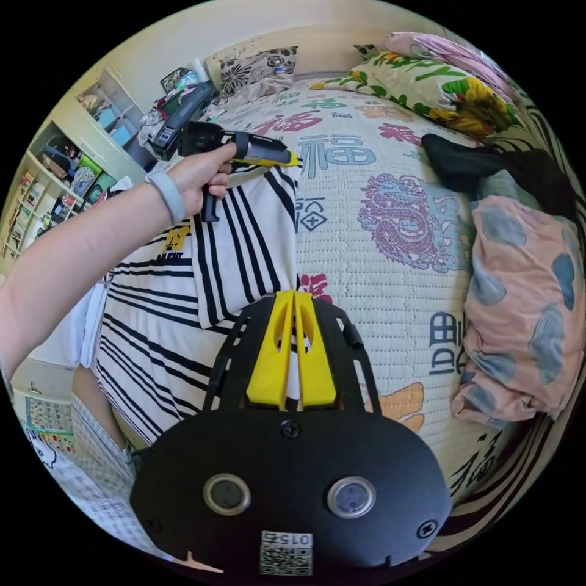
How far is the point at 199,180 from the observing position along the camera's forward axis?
0.14 meters

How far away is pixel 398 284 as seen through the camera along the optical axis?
139 millimetres

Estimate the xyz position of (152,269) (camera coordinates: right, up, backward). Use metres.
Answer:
(-0.230, 0.047, -0.231)

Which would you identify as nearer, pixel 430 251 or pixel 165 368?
pixel 430 251

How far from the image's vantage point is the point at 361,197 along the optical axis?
173 millimetres

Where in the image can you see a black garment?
[470,165]

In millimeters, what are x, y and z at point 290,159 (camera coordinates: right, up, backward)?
(0, 198, -199)

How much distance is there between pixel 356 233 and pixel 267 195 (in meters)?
0.13

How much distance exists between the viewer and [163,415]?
157 millimetres

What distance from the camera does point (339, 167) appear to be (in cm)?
19.3

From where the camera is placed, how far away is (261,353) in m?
0.07

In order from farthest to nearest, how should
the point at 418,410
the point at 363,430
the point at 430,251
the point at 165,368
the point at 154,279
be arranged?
1. the point at 154,279
2. the point at 165,368
3. the point at 430,251
4. the point at 418,410
5. the point at 363,430

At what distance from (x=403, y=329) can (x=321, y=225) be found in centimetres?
13.0

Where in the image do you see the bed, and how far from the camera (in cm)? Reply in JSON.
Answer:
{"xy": [390, 267], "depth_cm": 14.4}

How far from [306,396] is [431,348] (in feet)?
0.43

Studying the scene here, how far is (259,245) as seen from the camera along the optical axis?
0.18 m

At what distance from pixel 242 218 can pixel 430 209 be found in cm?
23.7

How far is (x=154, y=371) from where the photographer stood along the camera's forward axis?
0.18 m

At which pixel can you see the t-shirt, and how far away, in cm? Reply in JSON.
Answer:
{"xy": [182, 293], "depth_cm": 19.5}

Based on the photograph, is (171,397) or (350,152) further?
(350,152)
